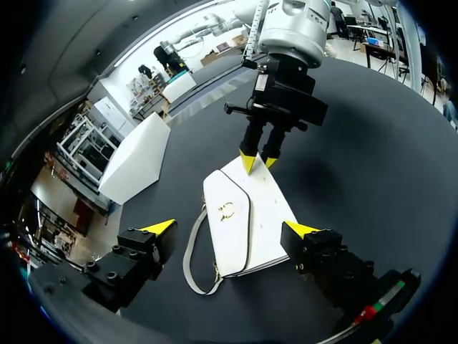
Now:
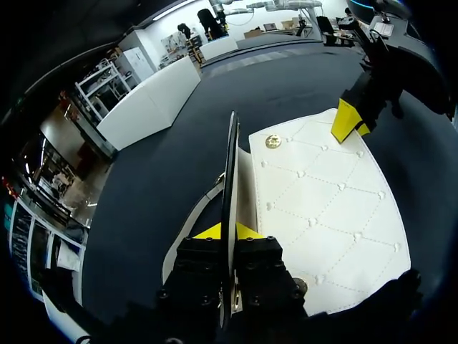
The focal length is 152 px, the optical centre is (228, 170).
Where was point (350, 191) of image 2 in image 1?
[262, 202]
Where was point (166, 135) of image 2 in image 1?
[157, 187]
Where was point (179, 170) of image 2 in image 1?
[174, 212]
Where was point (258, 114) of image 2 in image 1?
[216, 157]
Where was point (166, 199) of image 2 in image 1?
hidden
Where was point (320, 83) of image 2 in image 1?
hidden
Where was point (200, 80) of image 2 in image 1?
[170, 130]
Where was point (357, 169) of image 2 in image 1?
[267, 187]
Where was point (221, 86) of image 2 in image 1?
[188, 134]
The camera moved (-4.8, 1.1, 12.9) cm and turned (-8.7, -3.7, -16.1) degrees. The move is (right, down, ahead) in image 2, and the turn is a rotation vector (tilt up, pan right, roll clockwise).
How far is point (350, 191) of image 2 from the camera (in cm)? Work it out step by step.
Same point in image 1: (262, 202)
Lens distortion: too large to triangulate
Depth ≈ 9.7 cm
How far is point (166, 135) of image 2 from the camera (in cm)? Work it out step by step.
Same point in image 1: (157, 187)
Lens distortion: too large to triangulate
Depth ≈ 38.9 cm
